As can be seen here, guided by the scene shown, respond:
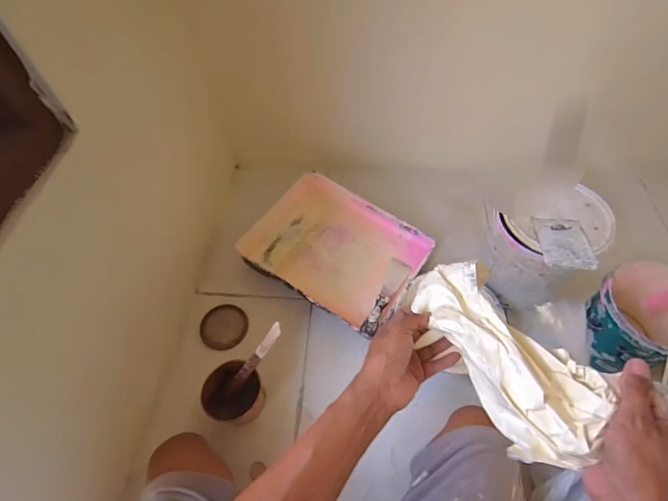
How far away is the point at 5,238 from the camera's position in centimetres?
41.6

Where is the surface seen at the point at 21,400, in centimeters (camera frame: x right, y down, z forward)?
(-36.8, 17.7, 45.0)

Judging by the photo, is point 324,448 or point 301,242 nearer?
point 324,448

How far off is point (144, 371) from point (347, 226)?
1.684ft

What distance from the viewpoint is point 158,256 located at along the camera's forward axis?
0.724 meters

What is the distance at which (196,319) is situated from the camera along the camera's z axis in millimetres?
846

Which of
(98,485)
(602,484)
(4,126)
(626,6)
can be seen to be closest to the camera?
(602,484)

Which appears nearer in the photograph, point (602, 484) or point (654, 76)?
point (602, 484)

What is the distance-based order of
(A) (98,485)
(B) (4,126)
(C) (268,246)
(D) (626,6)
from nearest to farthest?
(B) (4,126) → (A) (98,485) → (C) (268,246) → (D) (626,6)

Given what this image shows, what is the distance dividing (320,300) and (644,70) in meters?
1.127

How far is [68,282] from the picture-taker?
509 mm

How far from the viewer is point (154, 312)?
0.709 m

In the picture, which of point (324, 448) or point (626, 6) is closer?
point (324, 448)

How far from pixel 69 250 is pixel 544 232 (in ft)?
2.378

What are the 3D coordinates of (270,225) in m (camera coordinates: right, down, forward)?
(-0.155, -0.061, 0.929)

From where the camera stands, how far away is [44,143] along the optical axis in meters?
0.478

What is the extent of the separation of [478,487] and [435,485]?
5.3 cm

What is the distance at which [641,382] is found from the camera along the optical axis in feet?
1.070

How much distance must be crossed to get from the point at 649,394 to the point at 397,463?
1.417ft

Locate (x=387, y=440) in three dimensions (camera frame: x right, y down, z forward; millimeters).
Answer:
(95, 334, 673)

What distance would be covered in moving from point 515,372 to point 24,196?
566mm

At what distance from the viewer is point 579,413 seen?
13.30 inches

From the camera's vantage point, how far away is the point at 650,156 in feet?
4.530
